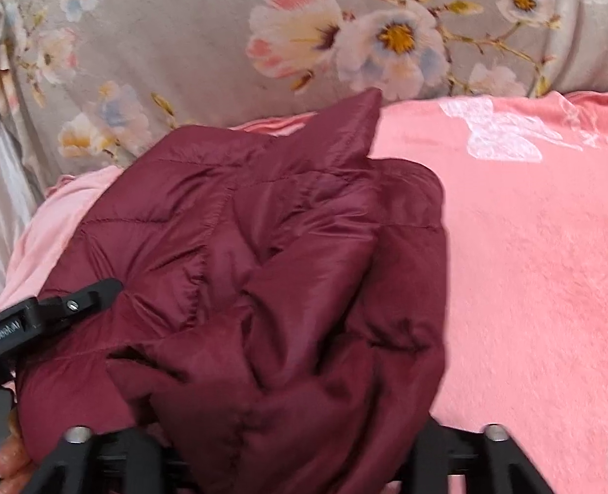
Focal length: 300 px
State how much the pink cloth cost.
The photo doesn't show what the pink cloth cost, so I can't tell.

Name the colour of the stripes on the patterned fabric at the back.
It has flowers, not stripes.

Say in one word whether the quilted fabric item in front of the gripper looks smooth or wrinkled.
Wrinkled

Range to the jacket at column 284, row 295?
The depth is 0.099 meters.

